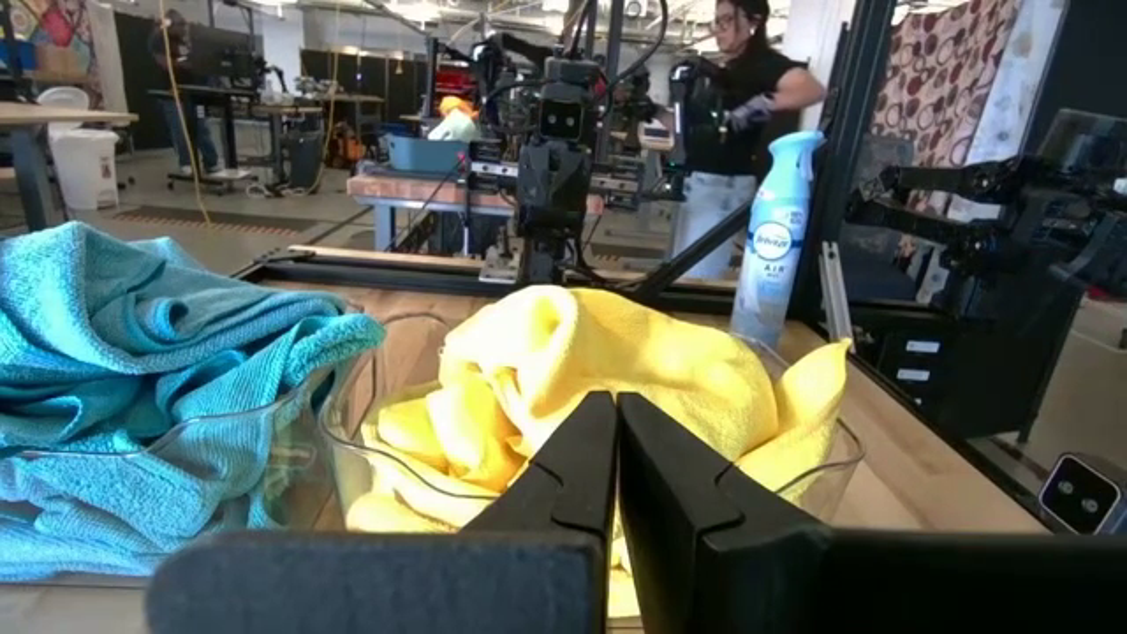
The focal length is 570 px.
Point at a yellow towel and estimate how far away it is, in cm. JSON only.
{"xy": [560, 342], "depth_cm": 25.0}
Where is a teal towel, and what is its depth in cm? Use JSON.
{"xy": [150, 344], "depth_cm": 26.3}
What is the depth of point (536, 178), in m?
0.555
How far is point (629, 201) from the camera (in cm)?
62.9
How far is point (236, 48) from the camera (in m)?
4.283
